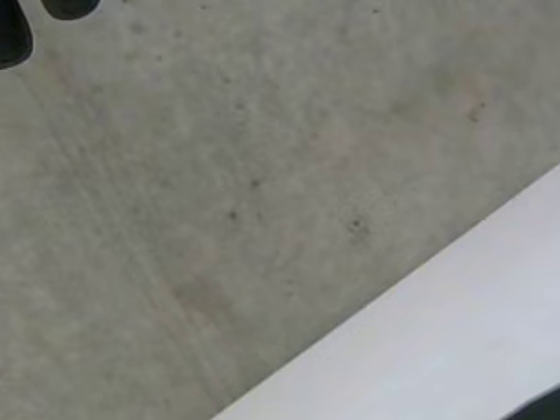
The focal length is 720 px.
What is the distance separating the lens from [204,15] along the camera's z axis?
2.338ft

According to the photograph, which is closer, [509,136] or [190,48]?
[190,48]

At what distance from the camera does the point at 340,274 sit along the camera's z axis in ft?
2.432

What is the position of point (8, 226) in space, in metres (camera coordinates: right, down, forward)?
(-0.235, 0.015, 0.623)

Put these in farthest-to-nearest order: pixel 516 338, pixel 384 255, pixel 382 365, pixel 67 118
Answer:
pixel 384 255 > pixel 67 118 > pixel 382 365 > pixel 516 338

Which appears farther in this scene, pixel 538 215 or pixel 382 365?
pixel 538 215

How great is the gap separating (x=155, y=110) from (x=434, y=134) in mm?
313

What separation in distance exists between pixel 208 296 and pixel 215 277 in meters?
0.019

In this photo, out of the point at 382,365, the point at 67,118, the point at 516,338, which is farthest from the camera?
the point at 67,118

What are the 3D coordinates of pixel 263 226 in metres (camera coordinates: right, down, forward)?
(-0.016, 0.017, 0.713)

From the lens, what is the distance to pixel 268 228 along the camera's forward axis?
28.19 inches

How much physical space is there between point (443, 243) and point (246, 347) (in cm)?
25.2

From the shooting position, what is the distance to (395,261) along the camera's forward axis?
0.766 meters

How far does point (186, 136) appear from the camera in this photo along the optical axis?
69.3 cm

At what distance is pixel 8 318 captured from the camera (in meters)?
0.615

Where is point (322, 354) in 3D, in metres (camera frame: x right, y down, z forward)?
(0.039, 0.136, 0.671)

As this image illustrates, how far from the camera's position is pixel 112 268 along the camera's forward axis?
653mm

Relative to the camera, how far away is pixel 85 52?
66.4 cm

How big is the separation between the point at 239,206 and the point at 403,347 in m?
0.223

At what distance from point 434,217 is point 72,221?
0.384m

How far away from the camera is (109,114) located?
26.26 inches

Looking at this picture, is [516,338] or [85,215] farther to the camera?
[85,215]

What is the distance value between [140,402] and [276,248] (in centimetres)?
19.5
